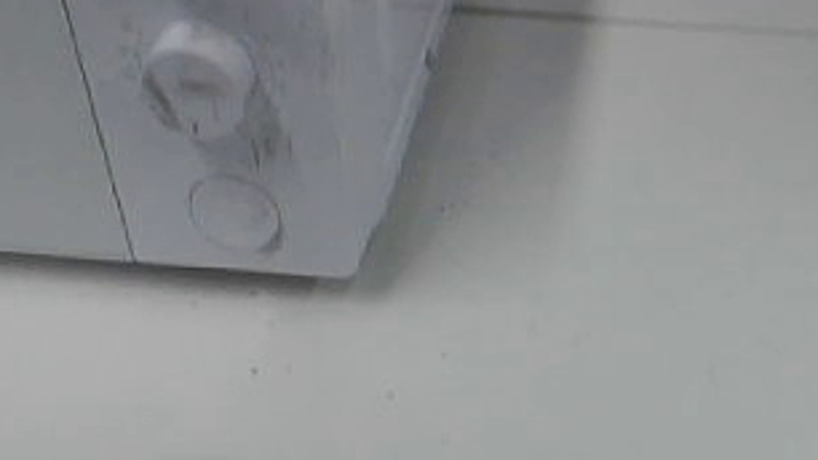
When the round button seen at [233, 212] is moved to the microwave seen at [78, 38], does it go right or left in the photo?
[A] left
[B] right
[A] left
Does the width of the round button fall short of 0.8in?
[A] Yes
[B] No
[B] No
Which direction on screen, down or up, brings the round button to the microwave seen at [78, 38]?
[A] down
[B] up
[B] up
